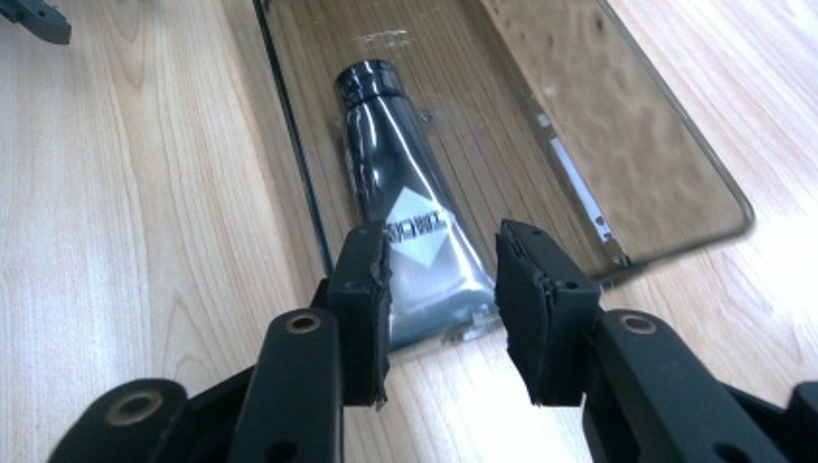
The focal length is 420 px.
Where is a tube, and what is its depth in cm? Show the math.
Pixel: (440, 284)
Edges: (381, 61), (447, 339)
Apparent span = sqrt((447 - 381)^2 + (339 - 61)^2) = 286 px
Actual span ≈ 14.4 cm
Depth = focal length * actual span / apparent span = 420 * 14.4 / 286 = 21.1 cm
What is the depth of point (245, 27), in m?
0.28
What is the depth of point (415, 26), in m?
0.28
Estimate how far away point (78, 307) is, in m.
0.20
